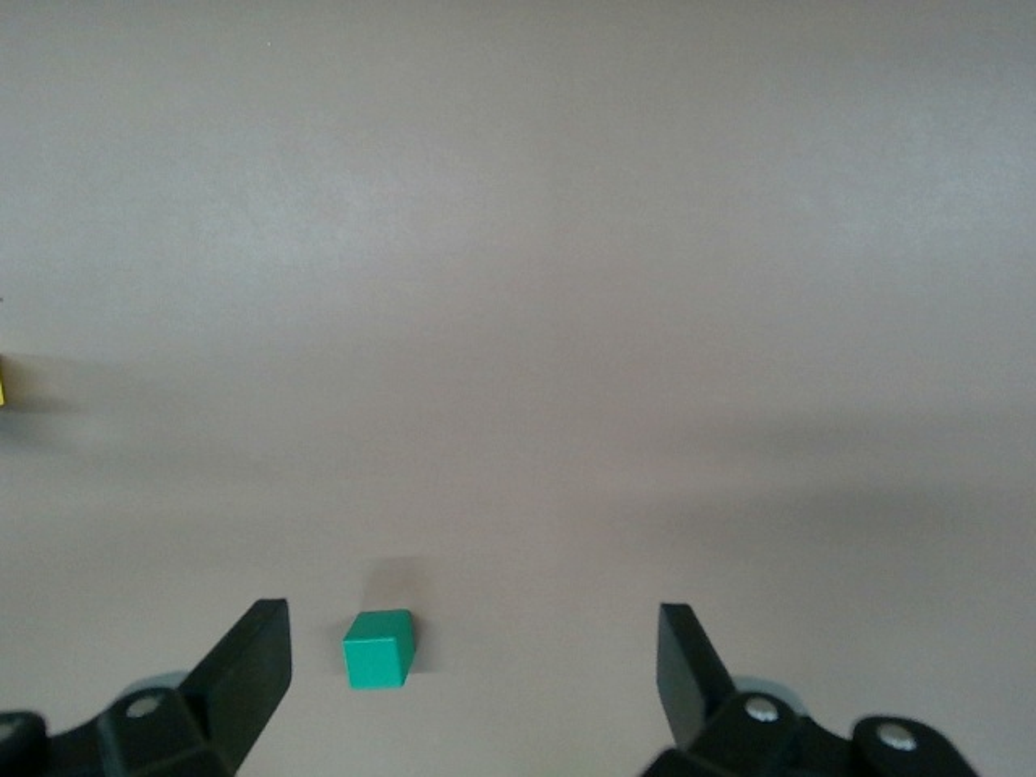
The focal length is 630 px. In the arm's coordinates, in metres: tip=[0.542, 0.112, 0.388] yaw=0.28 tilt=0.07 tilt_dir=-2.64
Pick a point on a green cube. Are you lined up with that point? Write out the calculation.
Green cube: at (379, 638)
Spot straight below the gripper: (534, 400)
Gap right in the image ≈ -0.136 m
Gap up in the image ≈ -0.203 m
Image right, in the arm's axes = (cos(yaw), sin(yaw)) = (cos(0.28), sin(0.28)) = (0.961, 0.276)
Image up, in the arm's axes = (-sin(yaw), cos(yaw)) = (-0.276, 0.961)
Move = gap right × image right + gap up × image up = -0.136 × (0.961, 0.276) + (-0.203) × (-0.276, 0.961) = (-0.075, -0.233) m
Goal = tip + move = (0.542, 0.112) + (-0.075, -0.233) = (0.467, -0.121) m
Length of the move = √((-0.075)² + (-0.233)²) = 0.245 m
Lined up (within 0.02 m)? 0.245 ≥ 0.02, so no
